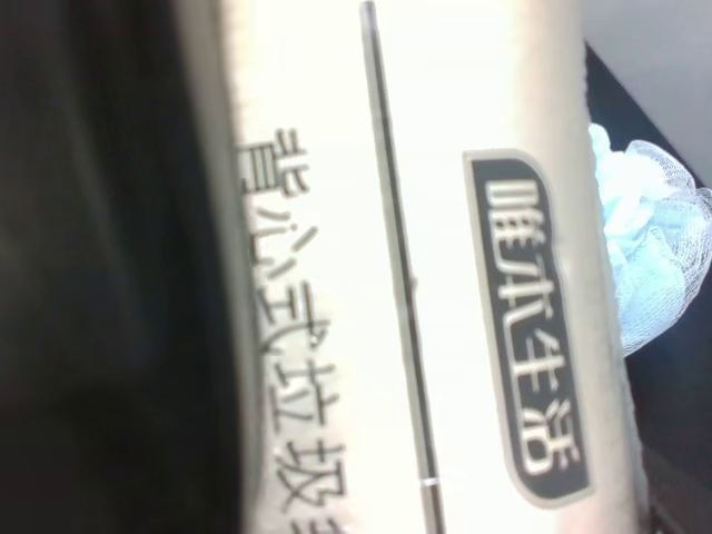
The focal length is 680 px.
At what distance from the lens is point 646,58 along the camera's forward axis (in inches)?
17.29

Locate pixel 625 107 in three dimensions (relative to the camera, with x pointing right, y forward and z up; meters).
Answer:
(0.179, 0.459, 0.108)

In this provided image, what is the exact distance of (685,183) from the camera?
0.300m

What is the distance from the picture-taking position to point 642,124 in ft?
1.488

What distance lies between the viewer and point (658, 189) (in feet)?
0.966

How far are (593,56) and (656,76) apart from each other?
5.0 cm

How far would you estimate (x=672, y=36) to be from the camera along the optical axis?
41.8 centimetres

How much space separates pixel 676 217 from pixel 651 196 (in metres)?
0.015

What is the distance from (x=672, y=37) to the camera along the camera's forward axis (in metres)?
0.419

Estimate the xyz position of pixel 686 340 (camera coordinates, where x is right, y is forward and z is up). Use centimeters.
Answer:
(19.4, 40.4, -4.3)

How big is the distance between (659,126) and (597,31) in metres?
0.076

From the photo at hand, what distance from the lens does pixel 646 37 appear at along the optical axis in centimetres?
43.4

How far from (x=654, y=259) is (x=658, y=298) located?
0.054 feet

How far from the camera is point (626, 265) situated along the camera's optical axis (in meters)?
0.286

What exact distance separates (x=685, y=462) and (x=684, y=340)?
0.234 ft

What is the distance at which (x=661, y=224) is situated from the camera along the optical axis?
0.293 meters

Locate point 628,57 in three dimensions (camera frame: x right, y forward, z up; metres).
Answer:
(0.177, 0.450, 0.139)
